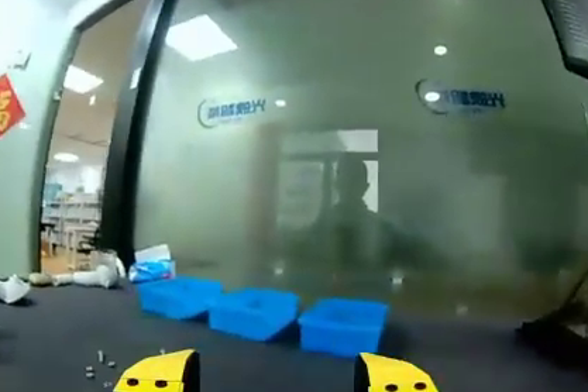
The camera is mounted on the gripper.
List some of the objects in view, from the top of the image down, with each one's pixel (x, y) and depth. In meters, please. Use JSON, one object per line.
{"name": "blue and white packet", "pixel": [155, 262], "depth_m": 0.808}
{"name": "blue plastic bin", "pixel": [181, 298], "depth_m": 0.507}
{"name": "blue plastic bin", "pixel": [260, 315], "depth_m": 0.444}
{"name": "blue plastic bin", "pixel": [341, 327], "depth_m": 0.390}

